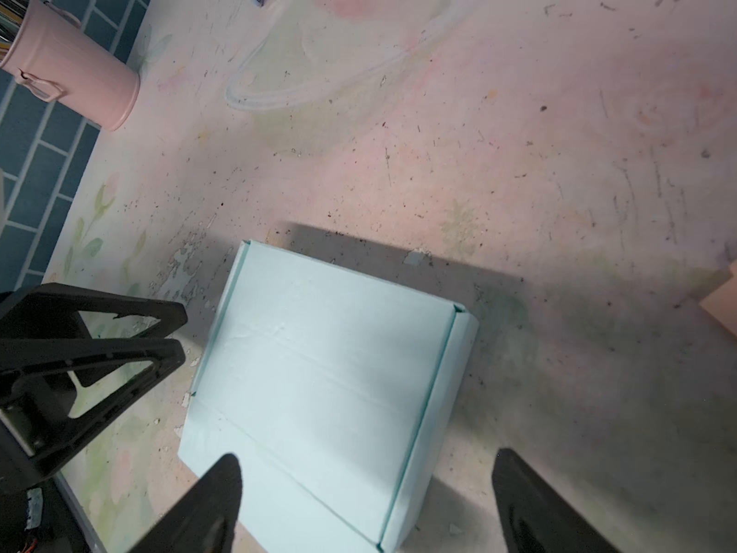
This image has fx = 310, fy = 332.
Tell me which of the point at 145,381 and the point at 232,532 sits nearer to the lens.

the point at 232,532

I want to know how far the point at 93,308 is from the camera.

19.2 centimetres

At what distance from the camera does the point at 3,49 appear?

35.9 centimetres

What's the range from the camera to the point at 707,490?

11.9 centimetres

